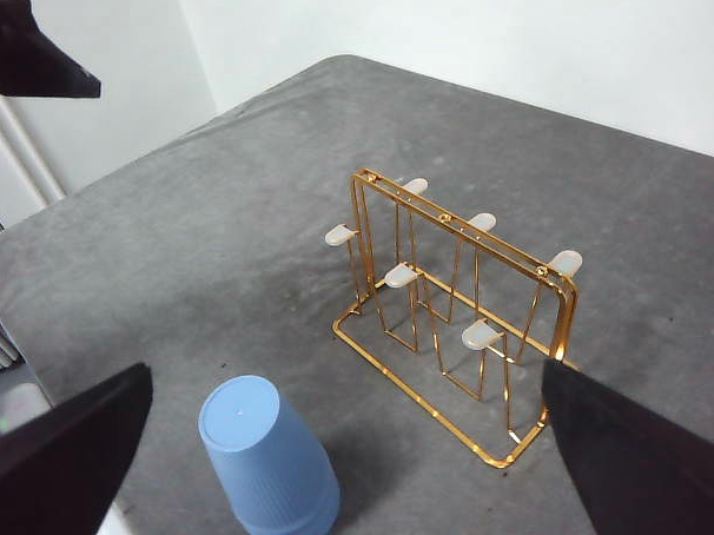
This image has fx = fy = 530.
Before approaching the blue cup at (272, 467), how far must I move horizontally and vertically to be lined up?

0.050 metres left, then 0.194 metres down

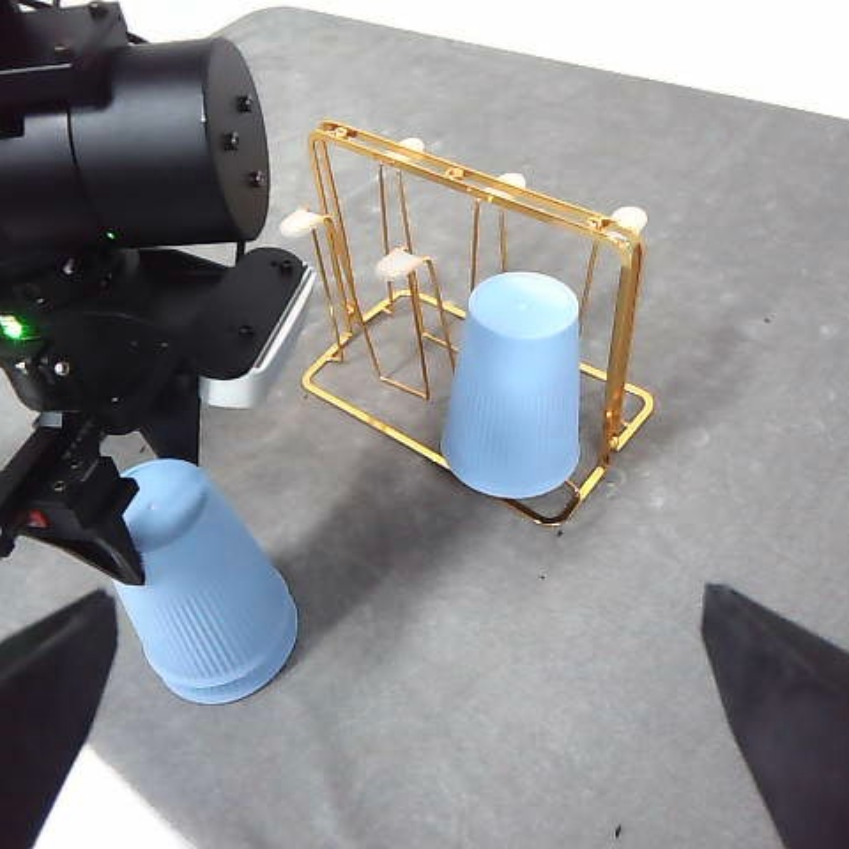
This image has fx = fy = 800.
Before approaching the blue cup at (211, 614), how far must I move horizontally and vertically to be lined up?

0.096 metres left, then 0.156 metres down

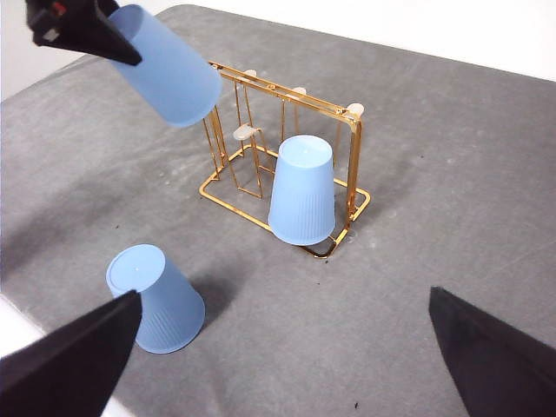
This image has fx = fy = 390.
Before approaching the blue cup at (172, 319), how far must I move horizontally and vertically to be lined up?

0.115 metres left, then 0.180 metres down

